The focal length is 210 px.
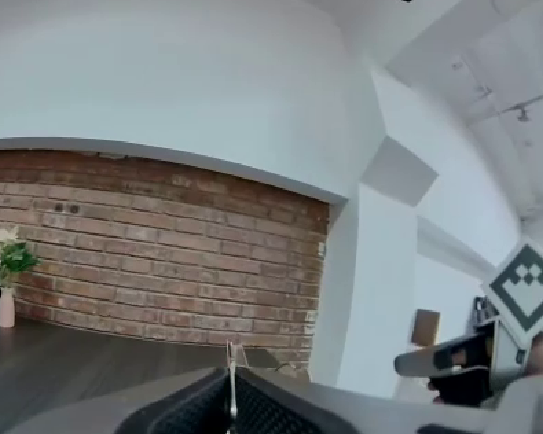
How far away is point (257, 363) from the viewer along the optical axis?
1.879 feet

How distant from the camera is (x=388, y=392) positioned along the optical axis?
726 mm

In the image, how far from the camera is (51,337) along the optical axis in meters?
0.337

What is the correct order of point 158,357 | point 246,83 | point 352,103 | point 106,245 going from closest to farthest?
point 158,357
point 106,245
point 246,83
point 352,103

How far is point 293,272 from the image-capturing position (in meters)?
0.867

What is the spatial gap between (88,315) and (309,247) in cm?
94.4

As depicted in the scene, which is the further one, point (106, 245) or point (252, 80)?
point (252, 80)

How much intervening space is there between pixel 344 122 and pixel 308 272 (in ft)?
2.416

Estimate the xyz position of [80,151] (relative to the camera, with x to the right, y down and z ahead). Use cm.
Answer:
(-73.8, -30.9, 62.2)

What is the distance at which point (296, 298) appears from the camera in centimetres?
84.6

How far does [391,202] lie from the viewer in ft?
3.056

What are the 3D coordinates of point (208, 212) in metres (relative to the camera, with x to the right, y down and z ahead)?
(-0.241, -0.023, 0.778)

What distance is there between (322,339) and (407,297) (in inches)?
17.82

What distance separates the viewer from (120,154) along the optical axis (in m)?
0.689

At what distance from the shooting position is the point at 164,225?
0.697m

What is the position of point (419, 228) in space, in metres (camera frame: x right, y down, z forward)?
(0.912, 0.036, 1.193)

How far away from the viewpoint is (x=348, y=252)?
2.713ft

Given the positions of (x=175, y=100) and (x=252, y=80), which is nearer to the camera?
(x=175, y=100)

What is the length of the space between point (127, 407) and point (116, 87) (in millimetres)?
966

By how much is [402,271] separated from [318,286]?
39.3 cm

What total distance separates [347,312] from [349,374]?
0.253 metres

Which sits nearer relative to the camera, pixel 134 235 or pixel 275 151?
pixel 134 235

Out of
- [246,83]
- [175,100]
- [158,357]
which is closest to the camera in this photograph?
[158,357]
